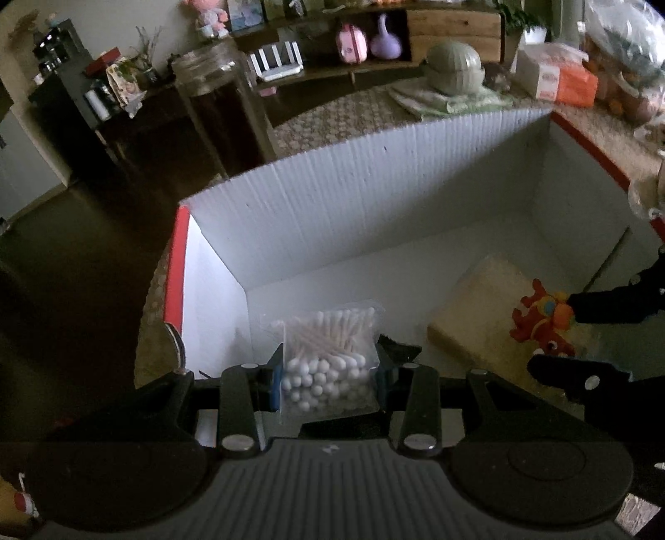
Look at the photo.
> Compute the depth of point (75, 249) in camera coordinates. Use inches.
53.4 in.
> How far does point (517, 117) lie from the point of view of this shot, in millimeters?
170 mm.
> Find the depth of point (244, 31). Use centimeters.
127.3 cm.
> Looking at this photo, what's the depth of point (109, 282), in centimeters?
113.0 cm.
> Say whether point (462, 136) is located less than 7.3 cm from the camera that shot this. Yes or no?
No.
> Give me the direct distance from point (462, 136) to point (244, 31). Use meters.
1.756 m.
